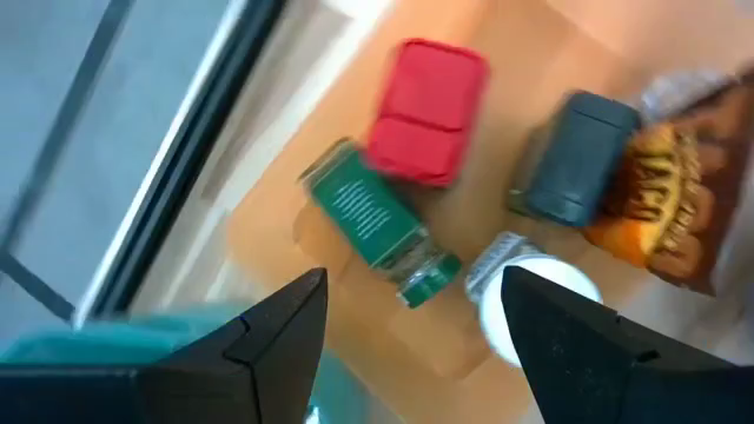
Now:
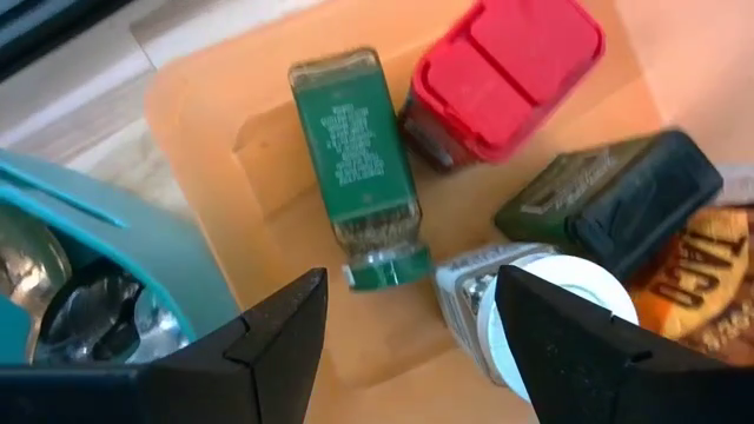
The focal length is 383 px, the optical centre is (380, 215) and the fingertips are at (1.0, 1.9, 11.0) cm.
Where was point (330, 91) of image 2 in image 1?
[331, 179]
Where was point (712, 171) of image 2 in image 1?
[623, 108]
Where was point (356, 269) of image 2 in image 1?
[405, 291]
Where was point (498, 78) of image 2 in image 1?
[420, 128]
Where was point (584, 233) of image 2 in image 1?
[538, 206]
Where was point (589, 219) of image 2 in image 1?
[537, 191]
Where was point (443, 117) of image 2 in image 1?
[398, 172]
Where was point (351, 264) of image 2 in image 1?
[401, 289]
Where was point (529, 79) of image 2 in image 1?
[441, 117]
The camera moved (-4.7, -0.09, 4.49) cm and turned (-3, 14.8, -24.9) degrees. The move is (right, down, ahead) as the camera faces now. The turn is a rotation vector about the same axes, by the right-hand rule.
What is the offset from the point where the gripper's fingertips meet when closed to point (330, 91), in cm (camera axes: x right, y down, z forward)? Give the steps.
Match in image 1: (331, 179)
Lens distortion: small
With the camera's turn undone = (331, 179) rotated by (3, -14.8, 24.9) degrees = (253, 115)
Parallax in x = 253 - 330 = -77 px
Pixels from centre = 253 - 380 = -127 px
Depth = (focal length × move right - pixels from centre × move ahead) / parallax = (383 × (-4.7) - (-127) × 4.49) / (-77) = (-1800.1 - (-570.23)) / (-77) = -1229.87 / (-77) = 16.0 cm
Right of the camera = (x - centre x) × depth / focal length = (330 - 380) × 16.0 / 383 = -2.1 cm
Down from the camera = (y - centre y) × depth / focal length = (91 - 215) × 16.0 / 383 = -5.2 cm
Offset = (right, down, depth) - fingertips = (-2.1, -5.2, 16.0) - (1.0, 1.9, 11.0) = (-3.1, -7.1, 5.0) cm
Between the fingers? no
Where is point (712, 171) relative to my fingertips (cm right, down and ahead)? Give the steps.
Match in image 1: (623, 108)
Lens distortion: small
With the camera's turn undone = (623, 108) rotated by (3, -14.8, 24.9) degrees = (528, 182)
Parallax in x = 528 - 712 = -184 px
Pixels from centre = 528 - 380 = 148 px
Depth = (focal length × move right - pixels from centre × move ahead) / parallax = (383 × (-4.7) - 148 × 4.49) / (-184) = (-1800.1 - 664.52) / (-184) = -2464.62 / (-184) = 13.4 cm
Right of the camera ≈ 11.8 cm
Down from the camera ≈ -1.6 cm
Offset = (right, down, depth) - fingertips = (11.8, -1.6, 13.4) - (1.0, 1.9, 11.0) = (10.8, -3.5, 2.4) cm
Between the fingers? no
